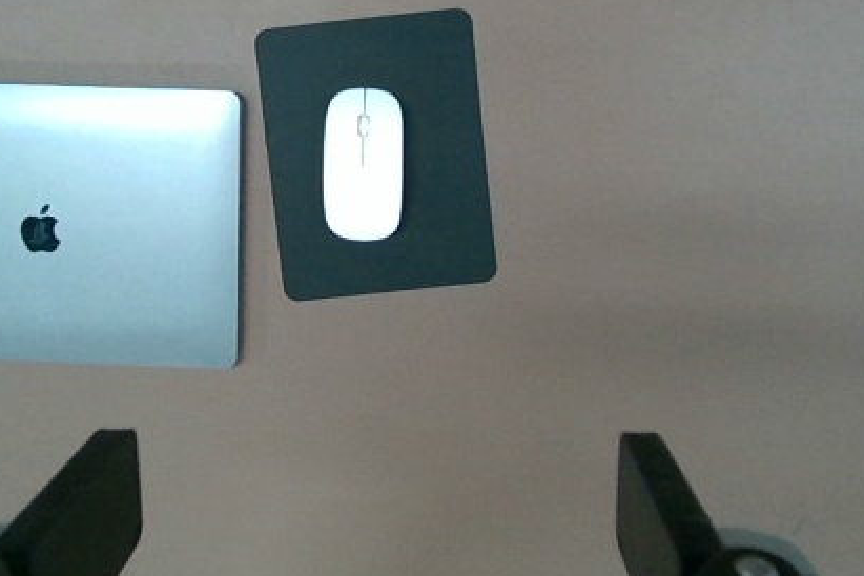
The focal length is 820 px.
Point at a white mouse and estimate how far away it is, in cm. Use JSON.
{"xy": [364, 120], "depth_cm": 60.6}
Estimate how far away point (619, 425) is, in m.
0.637
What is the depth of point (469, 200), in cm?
62.4
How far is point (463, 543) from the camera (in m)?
0.643
